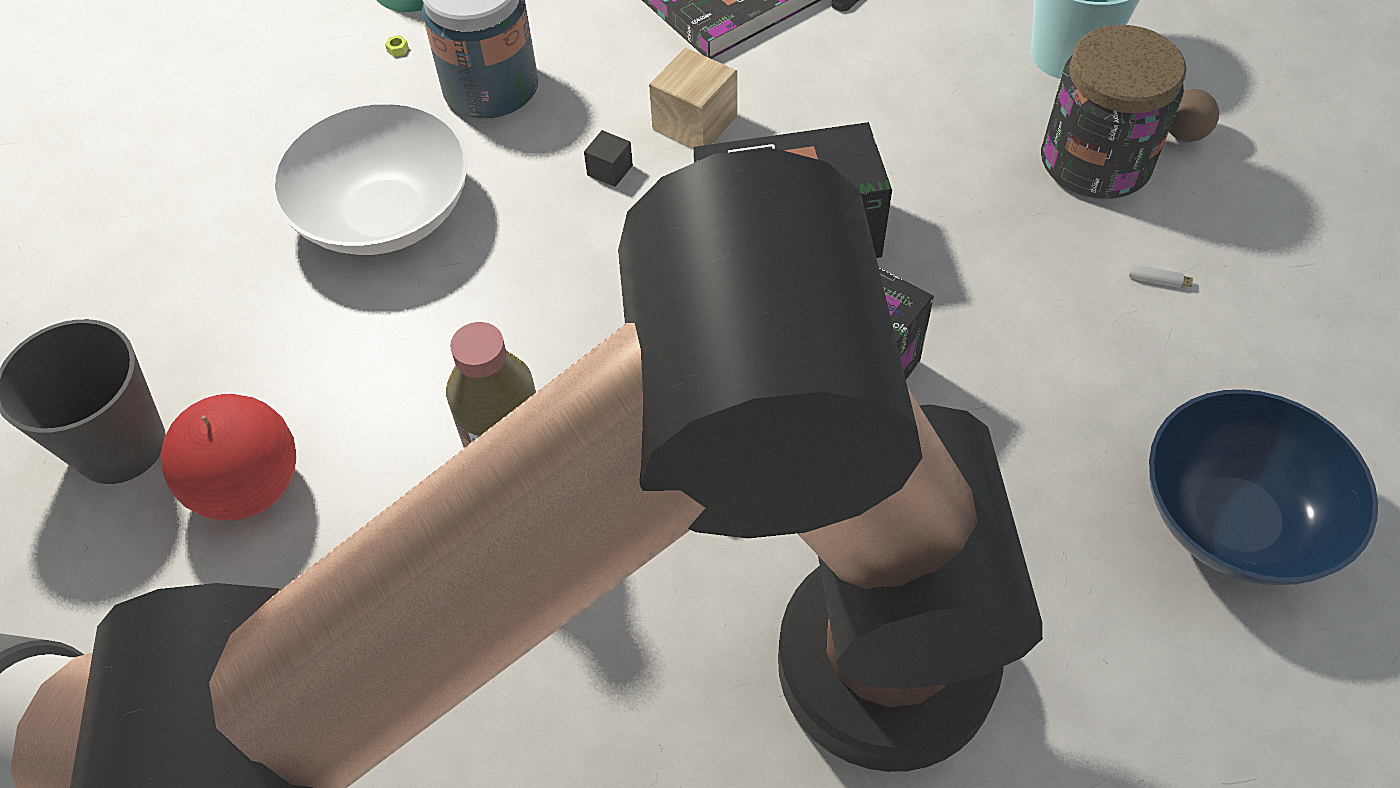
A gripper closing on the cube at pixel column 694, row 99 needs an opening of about 7 centimetres.
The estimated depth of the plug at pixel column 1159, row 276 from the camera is 90 centimetres.
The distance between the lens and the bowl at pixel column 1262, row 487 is 81 centimetres.
